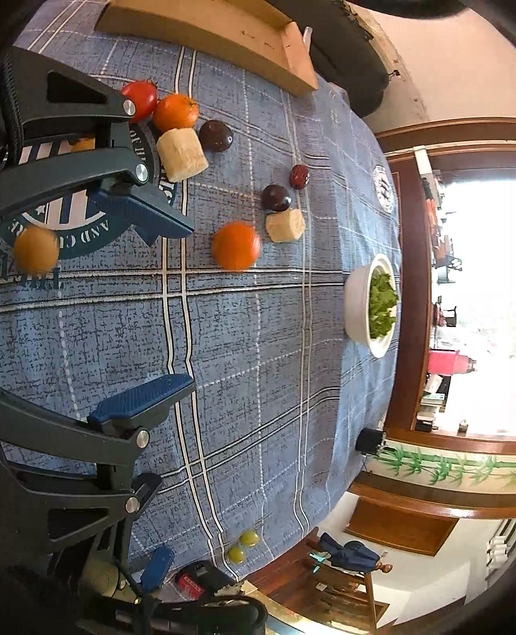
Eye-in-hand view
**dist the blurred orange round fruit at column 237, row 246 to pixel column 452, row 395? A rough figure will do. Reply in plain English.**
roughly 0.99 meters

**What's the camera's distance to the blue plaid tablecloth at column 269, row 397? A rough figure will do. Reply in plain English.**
Depth: 0.23 meters.

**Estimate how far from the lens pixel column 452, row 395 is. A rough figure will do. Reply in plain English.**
0.66 meters, roughly.

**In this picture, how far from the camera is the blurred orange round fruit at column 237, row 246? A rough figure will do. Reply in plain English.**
Close to 0.16 meters.

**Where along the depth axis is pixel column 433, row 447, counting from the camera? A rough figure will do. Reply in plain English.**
Approximately 0.54 meters.

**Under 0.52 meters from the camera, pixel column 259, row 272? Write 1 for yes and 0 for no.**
1

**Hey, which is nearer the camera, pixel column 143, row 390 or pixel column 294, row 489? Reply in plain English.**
Pixel column 143, row 390 is the nearer one.

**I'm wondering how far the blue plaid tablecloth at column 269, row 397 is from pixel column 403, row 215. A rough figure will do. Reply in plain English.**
~0.92 meters

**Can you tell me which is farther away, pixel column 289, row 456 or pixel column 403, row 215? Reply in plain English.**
Pixel column 403, row 215 is the more distant one.

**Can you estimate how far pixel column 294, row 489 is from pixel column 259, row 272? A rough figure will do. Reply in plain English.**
Around 0.31 meters.

